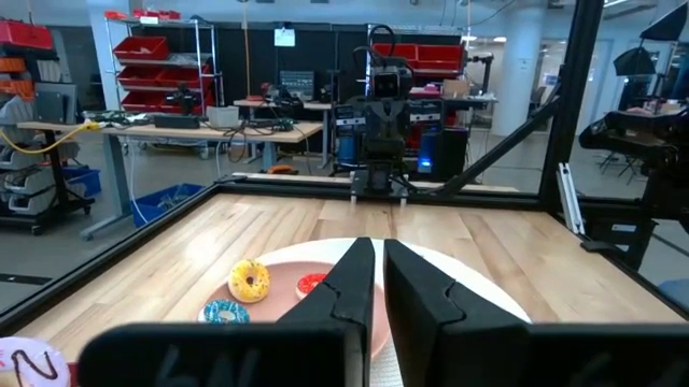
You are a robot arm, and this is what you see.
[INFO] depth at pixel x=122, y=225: 2.61 m
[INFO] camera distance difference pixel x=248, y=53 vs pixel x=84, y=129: 2.00 m
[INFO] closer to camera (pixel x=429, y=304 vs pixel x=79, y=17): Pixel x=429, y=304
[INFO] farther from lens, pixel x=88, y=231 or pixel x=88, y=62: Pixel x=88, y=62
